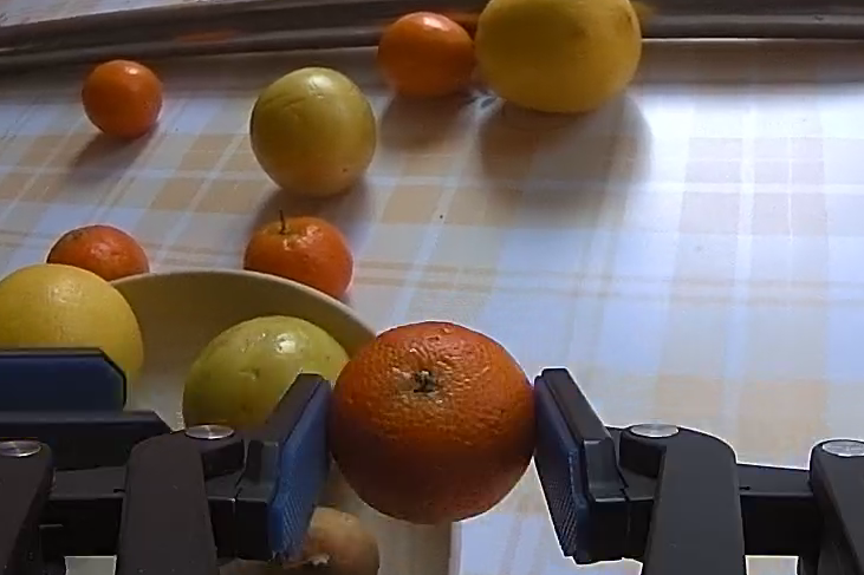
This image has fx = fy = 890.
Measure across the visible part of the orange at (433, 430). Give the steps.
Real size ≈ 3.3 cm
Edge pixels: (433, 321), (433, 524)
Apparent size = 524 - 321 = 203 px
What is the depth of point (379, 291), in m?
0.29
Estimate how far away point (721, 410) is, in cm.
22.6
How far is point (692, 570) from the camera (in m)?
0.07
